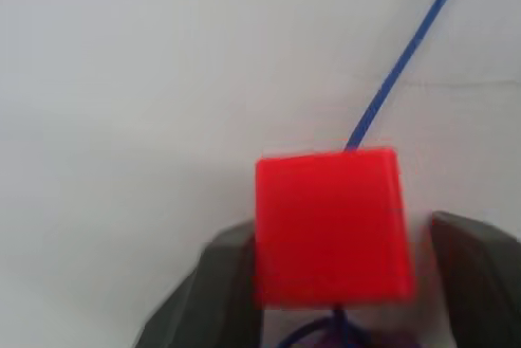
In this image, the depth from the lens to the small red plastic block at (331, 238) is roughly 80 mm.
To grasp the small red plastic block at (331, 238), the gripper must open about 29 mm.
